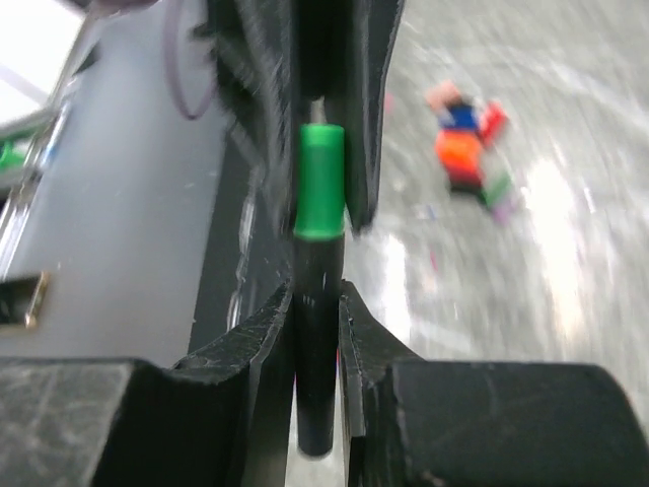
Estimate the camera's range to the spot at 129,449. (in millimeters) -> 30 mm.
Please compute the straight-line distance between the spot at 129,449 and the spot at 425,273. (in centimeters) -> 32.5 cm.
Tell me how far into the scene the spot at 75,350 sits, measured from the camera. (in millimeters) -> 469 mm.
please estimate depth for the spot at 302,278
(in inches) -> 4.6 in.
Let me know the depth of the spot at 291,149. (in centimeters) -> 11.0 cm.
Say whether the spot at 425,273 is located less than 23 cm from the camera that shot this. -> No.
